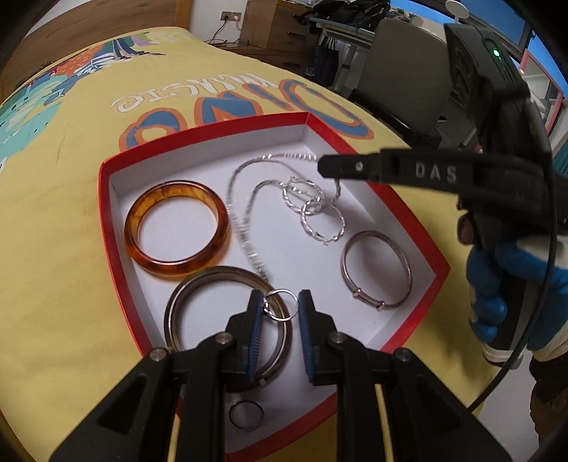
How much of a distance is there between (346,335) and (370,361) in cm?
1.5

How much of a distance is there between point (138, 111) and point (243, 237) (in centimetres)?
24.7

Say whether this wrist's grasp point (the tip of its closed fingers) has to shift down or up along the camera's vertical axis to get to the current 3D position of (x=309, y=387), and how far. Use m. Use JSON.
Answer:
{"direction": "down", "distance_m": 0.055}

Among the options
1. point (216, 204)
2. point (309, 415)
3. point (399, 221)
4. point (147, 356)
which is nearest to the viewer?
point (147, 356)

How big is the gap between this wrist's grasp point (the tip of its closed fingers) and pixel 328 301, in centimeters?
3.6

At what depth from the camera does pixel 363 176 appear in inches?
4.56

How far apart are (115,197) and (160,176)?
1.63 inches

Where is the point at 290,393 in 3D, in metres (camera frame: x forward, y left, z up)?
(0.106, -0.006, -0.091)

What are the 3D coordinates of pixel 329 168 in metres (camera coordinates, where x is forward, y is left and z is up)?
(0.143, -0.034, 0.049)

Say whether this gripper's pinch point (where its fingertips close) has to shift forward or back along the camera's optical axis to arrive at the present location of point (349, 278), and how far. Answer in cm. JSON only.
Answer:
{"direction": "forward", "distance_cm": 2.1}

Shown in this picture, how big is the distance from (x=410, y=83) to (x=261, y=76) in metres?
0.652

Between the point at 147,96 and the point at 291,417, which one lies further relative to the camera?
the point at 147,96

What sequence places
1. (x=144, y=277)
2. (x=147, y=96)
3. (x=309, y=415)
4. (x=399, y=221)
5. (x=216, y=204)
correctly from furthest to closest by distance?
1. (x=147, y=96)
2. (x=399, y=221)
3. (x=216, y=204)
4. (x=144, y=277)
5. (x=309, y=415)

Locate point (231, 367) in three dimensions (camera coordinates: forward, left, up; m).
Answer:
(0.067, 0.018, -0.046)

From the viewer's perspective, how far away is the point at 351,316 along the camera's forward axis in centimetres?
14.0

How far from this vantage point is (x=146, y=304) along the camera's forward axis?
0.358ft

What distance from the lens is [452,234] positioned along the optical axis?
0.706 ft

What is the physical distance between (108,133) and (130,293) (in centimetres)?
21.7

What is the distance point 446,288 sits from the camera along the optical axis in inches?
6.59

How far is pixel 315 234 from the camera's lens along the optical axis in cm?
16.7

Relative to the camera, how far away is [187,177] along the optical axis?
0.163 meters

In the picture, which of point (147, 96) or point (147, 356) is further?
point (147, 96)

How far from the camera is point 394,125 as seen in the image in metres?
0.728

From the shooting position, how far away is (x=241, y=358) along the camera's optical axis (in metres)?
0.071

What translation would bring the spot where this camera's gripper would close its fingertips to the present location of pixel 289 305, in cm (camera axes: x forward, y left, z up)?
(0.4, -0.6, -0.7)

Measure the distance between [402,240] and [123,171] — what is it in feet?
0.777

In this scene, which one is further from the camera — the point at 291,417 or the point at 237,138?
the point at 237,138
